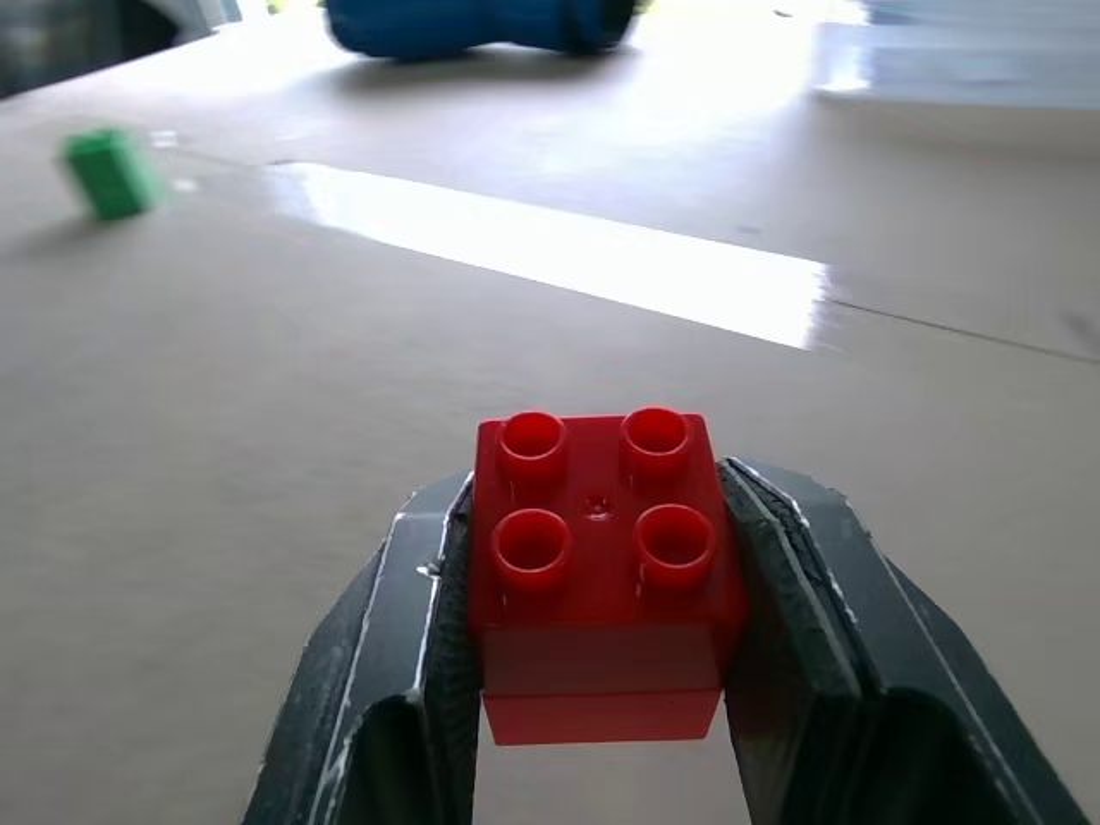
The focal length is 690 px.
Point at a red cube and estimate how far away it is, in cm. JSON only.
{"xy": [600, 569], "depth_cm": 7.5}
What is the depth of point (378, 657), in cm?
6.1
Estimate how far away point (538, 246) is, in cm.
31.0
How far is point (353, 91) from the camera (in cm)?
54.9
